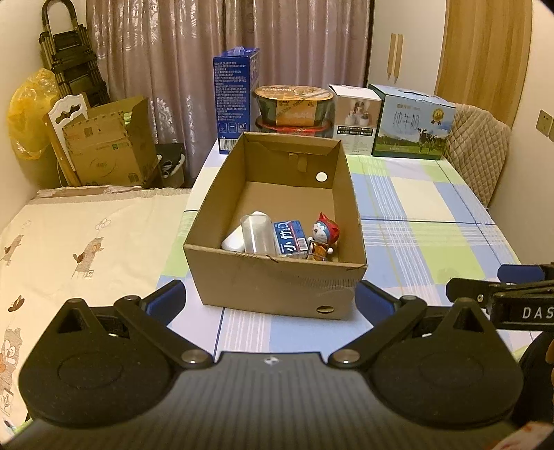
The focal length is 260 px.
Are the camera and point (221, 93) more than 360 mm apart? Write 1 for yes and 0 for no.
1

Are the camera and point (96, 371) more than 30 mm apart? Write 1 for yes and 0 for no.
1

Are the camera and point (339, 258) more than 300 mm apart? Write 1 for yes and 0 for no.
1

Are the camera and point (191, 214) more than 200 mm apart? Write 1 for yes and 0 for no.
1

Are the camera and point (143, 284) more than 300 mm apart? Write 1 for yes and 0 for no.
1

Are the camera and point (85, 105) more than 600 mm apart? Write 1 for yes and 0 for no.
1

